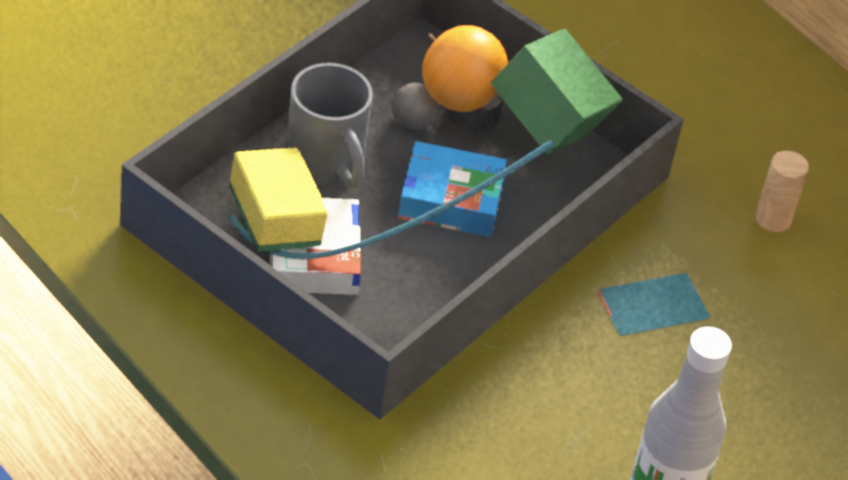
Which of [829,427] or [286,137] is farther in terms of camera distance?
[286,137]

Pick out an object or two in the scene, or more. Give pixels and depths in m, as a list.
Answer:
- box (449,181): 2.221 m

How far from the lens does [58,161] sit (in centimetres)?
222.9

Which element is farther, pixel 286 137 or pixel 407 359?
pixel 286 137

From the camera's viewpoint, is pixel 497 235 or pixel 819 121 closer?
pixel 497 235

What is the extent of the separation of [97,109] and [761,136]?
2.006 ft

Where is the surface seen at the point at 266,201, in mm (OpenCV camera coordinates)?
(-132, -32, 2119)

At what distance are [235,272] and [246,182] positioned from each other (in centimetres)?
8.4

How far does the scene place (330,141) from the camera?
2.201 meters

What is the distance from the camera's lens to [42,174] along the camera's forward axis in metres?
2.216

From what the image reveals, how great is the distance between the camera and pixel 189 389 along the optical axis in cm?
207.2

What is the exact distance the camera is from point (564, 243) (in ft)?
7.161

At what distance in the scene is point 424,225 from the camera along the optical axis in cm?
222.2

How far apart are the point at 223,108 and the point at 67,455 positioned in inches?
34.47

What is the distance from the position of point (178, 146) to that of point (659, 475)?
1.730 feet

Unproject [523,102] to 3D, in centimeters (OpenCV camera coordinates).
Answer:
(8.7, -12.1, 222.5)

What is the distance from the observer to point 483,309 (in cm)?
211.8

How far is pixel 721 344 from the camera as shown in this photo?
1.860 meters
